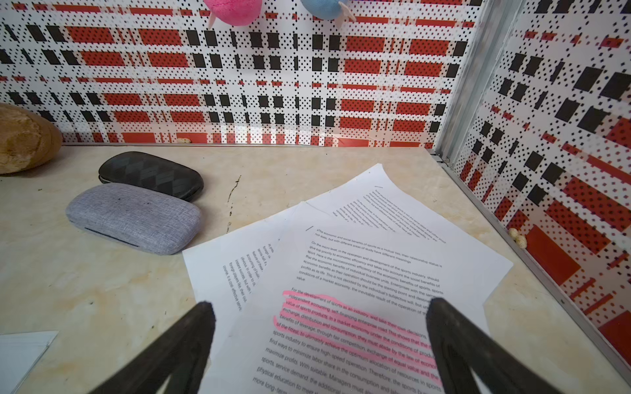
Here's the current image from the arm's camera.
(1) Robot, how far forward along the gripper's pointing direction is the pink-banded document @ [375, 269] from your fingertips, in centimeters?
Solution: 12.2
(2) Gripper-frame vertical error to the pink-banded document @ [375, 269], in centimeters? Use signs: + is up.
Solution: -9.1
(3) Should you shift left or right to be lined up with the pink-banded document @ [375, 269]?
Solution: right
